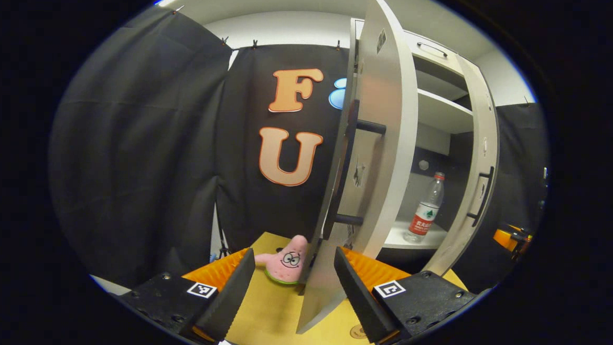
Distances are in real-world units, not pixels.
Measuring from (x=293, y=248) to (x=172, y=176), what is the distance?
1.971 ft

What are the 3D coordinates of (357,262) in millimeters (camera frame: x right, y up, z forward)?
(41, -80, 109)

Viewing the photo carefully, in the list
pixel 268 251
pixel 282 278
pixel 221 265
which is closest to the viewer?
pixel 221 265

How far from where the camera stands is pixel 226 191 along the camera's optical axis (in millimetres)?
864

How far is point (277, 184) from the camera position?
2.838 ft

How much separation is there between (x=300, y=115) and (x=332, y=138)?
20.9cm

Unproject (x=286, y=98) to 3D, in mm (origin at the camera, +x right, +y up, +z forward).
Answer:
(-100, 443, 809)

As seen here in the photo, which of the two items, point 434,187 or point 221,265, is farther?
point 434,187

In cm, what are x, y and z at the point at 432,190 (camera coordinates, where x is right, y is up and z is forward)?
(33.4, -5.5, 34.7)

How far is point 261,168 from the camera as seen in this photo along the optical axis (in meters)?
0.860

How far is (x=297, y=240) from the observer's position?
0.529m

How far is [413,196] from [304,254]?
498 millimetres

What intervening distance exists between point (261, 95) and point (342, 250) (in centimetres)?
94.2

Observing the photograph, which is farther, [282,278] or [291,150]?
[291,150]

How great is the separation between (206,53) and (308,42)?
64.9 centimetres

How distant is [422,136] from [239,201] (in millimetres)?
997

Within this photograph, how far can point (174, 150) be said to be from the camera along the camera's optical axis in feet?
1.821

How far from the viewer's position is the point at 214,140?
79.3cm

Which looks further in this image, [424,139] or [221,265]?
[424,139]

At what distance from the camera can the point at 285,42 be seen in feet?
2.637

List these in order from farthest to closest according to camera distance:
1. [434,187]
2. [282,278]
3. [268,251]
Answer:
[268,251] > [282,278] > [434,187]

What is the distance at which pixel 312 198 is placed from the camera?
85.4 cm

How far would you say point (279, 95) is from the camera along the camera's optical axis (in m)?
0.812
